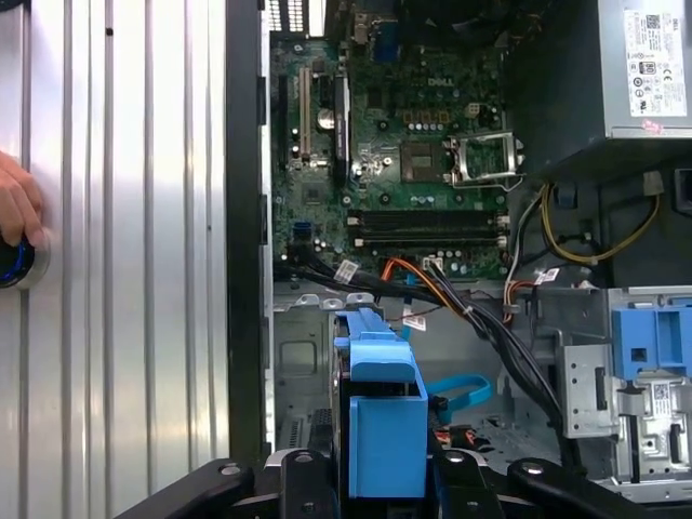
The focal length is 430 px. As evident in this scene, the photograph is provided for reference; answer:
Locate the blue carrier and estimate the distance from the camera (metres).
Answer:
(384, 423), 0.110 metres

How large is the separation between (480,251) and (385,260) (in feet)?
0.329

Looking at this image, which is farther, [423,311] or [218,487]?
[423,311]

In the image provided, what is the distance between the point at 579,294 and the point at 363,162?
8.93 inches

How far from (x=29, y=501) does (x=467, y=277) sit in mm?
474

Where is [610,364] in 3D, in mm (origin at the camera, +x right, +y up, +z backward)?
(179, -67, -285)

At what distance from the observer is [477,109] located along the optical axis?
429 mm

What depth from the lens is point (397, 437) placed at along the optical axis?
110mm

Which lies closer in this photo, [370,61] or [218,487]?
[218,487]

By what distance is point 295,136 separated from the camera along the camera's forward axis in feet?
1.373

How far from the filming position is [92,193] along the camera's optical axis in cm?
42.7

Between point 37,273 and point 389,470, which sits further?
point 37,273

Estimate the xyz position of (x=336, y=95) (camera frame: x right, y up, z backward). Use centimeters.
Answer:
(-0.6, 14.2, -35.9)

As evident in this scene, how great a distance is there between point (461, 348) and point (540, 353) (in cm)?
7.9

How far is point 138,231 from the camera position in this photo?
0.428 metres

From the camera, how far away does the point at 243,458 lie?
0.829 ft

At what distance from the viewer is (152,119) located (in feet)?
1.430

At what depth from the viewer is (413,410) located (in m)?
0.110
